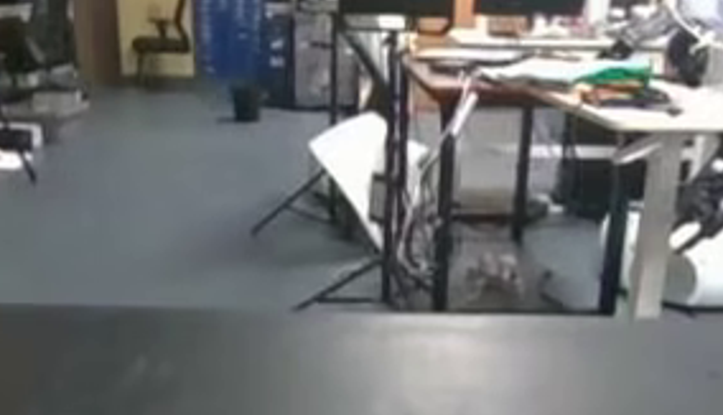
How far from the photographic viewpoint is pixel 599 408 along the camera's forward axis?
502 millimetres

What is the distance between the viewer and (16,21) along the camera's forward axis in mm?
6054

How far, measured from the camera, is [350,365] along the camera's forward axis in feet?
1.805

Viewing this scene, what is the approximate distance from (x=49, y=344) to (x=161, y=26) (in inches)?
280.92

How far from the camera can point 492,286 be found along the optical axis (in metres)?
2.865

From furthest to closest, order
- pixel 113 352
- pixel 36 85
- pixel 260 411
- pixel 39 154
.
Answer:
pixel 36 85
pixel 39 154
pixel 113 352
pixel 260 411

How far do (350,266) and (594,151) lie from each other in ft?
4.718

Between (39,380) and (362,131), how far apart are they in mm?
2984

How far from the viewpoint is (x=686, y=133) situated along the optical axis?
1430 millimetres

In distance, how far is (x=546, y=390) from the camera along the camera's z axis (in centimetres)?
52.5

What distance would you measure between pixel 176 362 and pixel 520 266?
2.654 m

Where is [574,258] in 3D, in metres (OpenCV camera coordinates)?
(0.797, 0.197, 3.200)

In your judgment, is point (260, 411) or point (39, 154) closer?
point (260, 411)

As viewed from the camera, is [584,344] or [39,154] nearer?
[584,344]

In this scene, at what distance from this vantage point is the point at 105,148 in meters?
4.963

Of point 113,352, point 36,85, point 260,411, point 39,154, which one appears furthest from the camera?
point 36,85

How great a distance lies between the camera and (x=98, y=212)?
3751 millimetres

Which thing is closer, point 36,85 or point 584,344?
point 584,344

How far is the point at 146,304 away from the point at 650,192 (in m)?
1.711

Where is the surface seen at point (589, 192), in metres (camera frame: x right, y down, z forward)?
(1.031, -0.062, 3.895)

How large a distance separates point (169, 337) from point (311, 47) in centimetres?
591.6

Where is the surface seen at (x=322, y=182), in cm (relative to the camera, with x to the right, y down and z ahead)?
(-19.3, -11.3, 399.2)

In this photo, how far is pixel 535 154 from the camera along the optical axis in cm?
424.2
